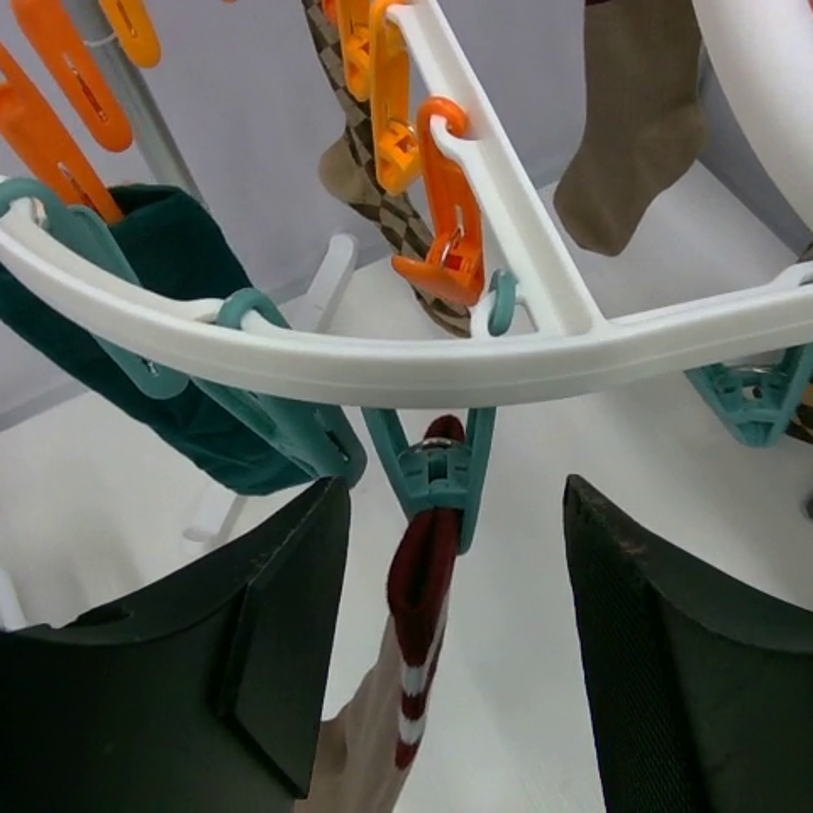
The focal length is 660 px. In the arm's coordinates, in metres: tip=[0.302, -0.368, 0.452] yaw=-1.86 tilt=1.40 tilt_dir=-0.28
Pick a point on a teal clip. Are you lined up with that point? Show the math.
Teal clip: pixel (432, 476)
Going straight down, the gripper lands at: (449, 492)
Offset right in the image ≈ -0.003 m
Offset up in the image ≈ 0.001 m
Image right, in the arm's axes = (cos(yaw), sin(yaw)) = (cos(-1.86), sin(-1.86)) = (-0.285, -0.958)
Image up, in the arm's axes = (-sin(yaw), cos(yaw)) = (0.958, -0.285)
Move = offset right × image right + offset up × image up = -0.003 × (-0.285, -0.958) + 0.001 × (0.958, -0.285) = (0.002, 0.003) m
Target = tip + move = (0.302, -0.368) + (0.002, 0.003) = (0.304, -0.365) m
Length of the move = √(0.002² + 0.003²) = 0.004 m
Lined up (within 0.02 m)? 0.004 < 0.02, so yes
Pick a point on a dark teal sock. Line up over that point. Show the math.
Dark teal sock: pixel (187, 241)
Going straight down, the gripper lands at: (449, 492)
Offset right in the image ≈ -0.092 m
Offset up in the image ≈ 0.104 m
Image right, in the arm's axes = (cos(yaw), sin(yaw)) = (cos(-1.86), sin(-1.86)) = (-0.285, -0.958)
Image up, in the arm's axes = (-sin(yaw), cos(yaw)) = (0.958, -0.285)
Move = offset right × image right + offset up × image up = -0.092 × (-0.285, -0.958) + 0.104 × (0.958, -0.285) = (0.126, 0.058) m
Target = tip + move = (0.302, -0.368) + (0.126, 0.058) = (0.428, -0.310) m
Length of the move = √(0.126² + 0.058²) = 0.139 m
Lined up to begin with (within 0.02 m)? 0.139 ≥ 0.02, so no
